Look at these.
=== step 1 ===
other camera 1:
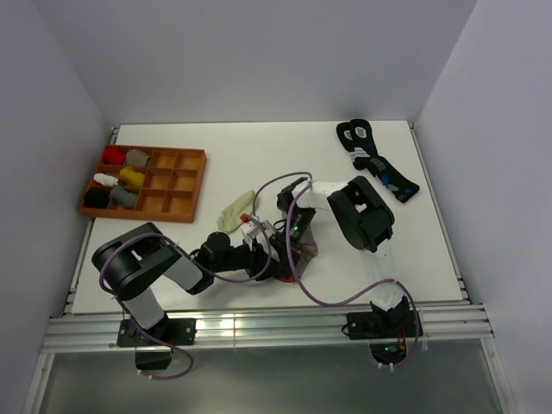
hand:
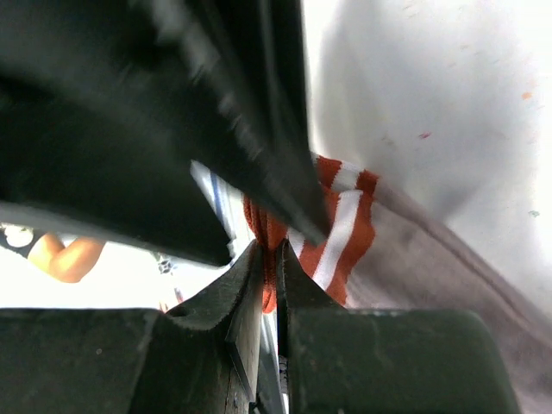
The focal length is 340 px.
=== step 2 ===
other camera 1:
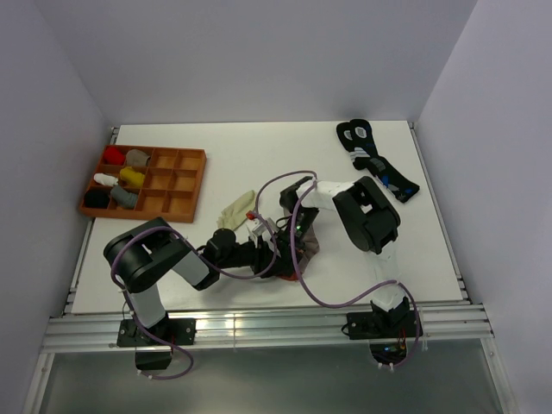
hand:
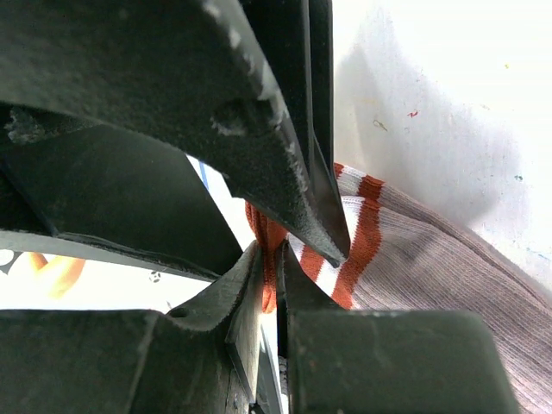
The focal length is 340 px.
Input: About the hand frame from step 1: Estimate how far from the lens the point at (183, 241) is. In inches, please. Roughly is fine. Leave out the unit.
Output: 4
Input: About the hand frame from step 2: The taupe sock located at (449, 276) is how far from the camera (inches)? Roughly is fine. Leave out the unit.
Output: 4
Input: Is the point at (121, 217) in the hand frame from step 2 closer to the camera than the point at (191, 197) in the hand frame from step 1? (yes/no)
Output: yes
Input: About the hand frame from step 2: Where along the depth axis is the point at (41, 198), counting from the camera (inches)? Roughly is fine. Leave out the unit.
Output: 3
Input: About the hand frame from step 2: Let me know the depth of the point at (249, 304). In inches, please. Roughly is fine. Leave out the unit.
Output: 3
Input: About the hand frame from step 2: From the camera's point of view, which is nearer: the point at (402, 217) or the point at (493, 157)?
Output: point at (493, 157)
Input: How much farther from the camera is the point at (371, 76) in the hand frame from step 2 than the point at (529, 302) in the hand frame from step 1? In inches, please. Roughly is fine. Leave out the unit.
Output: 1
